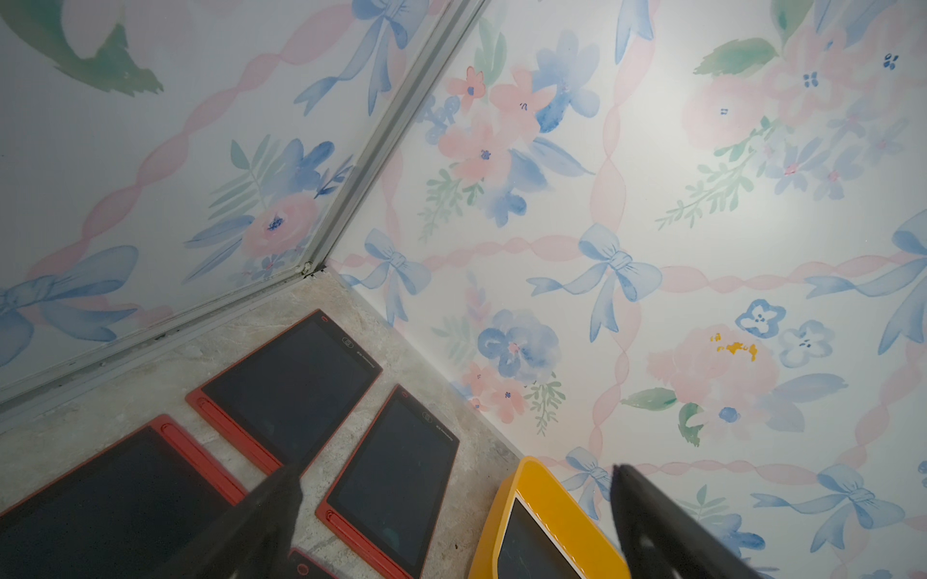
- What's the forward offset of the writing tablet at column 117, row 515 from the fingertips along the tool axis?
A: 3.6in
B: 13.9in
C: 7.1in
- A: 3.6in
- With respect to the gripper, is the writing tablet at column 117, row 515 located on the left or on the right?
A: right
B: left
- B: left
- For the writing tablet at column 117, row 515, give the up-or-down offset from the gripper's boresight in the wrist image.
A: 6.8in up
B: 6.8in down
- B: 6.8in down
